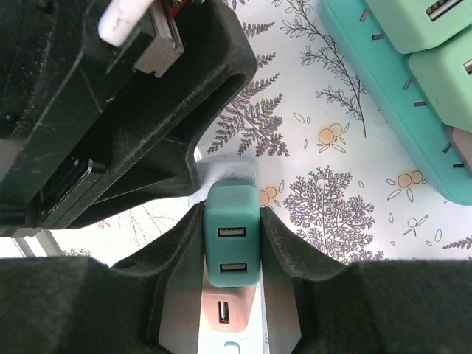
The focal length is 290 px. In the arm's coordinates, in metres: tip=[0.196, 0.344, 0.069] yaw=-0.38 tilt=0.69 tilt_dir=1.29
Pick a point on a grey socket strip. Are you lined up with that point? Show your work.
Grey socket strip: at (225, 171)
Where the gripper would land if lowered straight down: (241, 188)
Offset right in the picture ≈ -0.008 m
Offset up in the picture ≈ 0.017 m
Picture right, in the arm's axes = (cos(yaw), sin(yaw)) = (cos(-0.38), sin(-0.38)) = (0.929, -0.371)
Picture up, in the arm's axes = (-sin(yaw), cos(yaw)) = (0.371, 0.929)
Move = offset right × picture right + offset up × picture up = -0.008 × (0.929, -0.371) + 0.017 × (0.371, 0.929) = (-0.001, 0.019) m
Goal = tip + move = (0.196, 0.344) + (-0.001, 0.019) = (0.195, 0.363) m
Length of the move = √((-0.001)² + 0.019²) = 0.019 m
Lined up (within 0.02 m)? 0.019 < 0.02, so yes
